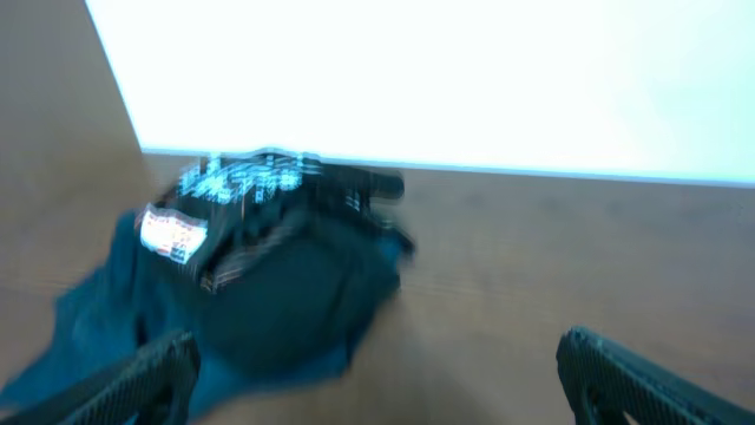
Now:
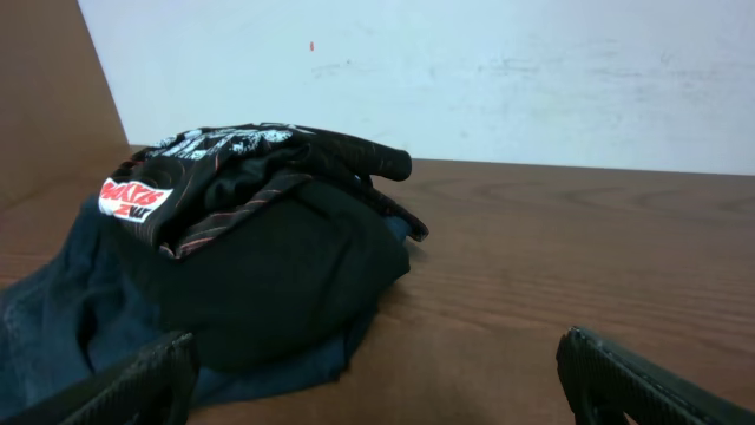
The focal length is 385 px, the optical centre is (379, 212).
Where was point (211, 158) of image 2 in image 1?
[237, 207]
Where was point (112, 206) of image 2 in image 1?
[155, 244]
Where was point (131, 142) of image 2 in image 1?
[143, 146]
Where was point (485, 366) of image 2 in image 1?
[464, 364]
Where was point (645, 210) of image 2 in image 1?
[617, 217]
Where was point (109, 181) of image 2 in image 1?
[148, 217]
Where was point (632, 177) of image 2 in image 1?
[609, 183]
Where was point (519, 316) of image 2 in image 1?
[495, 320]
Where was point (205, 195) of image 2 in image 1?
[234, 238]
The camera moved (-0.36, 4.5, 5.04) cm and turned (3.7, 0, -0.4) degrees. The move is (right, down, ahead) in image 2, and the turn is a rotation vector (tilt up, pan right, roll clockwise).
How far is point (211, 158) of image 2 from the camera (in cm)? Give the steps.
In image 1: (237, 207)
Lens distortion: small
Without the rotation = (237, 207) rotated by (-3.7, 0, 0.4) degrees = (237, 231)
Disparity in y = 231 - 158 = 73 px
Pixels from centre = 231 - 212 = 19 px
Depth = (focal length * move down - pixels from centre * move ahead) / disparity = (385 * 4.5 - 19 * 5.04) / 73 = (1732.5 - 95.76) / 73 = 1636.74 / 73 = 22.4 cm
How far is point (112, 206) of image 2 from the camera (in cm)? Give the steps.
In image 1: (155, 244)
Lens distortion: small
Without the rotation = (155, 244) rotated by (-3.7, 0, 0.4) degrees = (153, 268)
Disparity in y = 268 - 206 = 62 px
Pixels from centre = 268 - 212 = 56 px
Depth = (focal length * move down - pixels from centre * move ahead) / disparity = (385 * 4.5 - 56 * 5.04) / 62 = (1732.5 - 282.24) / 62 = 1450.26 / 62 = 23.4 cm
